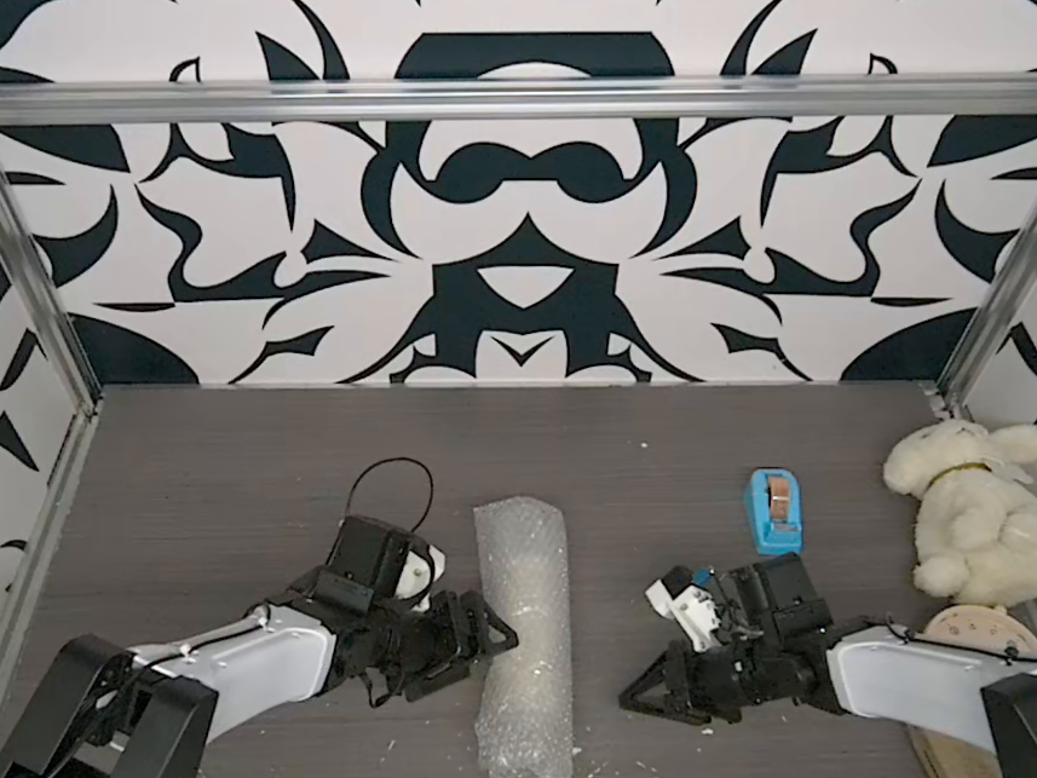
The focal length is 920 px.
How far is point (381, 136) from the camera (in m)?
0.997
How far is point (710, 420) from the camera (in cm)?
123.5
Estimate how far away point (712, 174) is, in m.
1.041
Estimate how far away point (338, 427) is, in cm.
122.7
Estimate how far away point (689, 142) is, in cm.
101.0
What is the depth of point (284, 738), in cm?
92.2
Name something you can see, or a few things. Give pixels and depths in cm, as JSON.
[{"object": "blue tape dispenser", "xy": [778, 522], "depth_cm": 105.8}, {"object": "white plush teddy bear", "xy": [987, 531], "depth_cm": 95.6}]
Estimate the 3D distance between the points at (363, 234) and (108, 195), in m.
0.290
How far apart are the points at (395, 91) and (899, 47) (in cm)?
51.5
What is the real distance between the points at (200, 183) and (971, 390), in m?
1.029
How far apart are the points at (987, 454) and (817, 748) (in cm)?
41.3
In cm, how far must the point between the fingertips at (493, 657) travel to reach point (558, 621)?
7.8
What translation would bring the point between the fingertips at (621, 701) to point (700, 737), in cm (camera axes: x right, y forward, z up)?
8.3, 2.1, -4.2
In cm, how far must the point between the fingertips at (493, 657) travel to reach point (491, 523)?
15.9
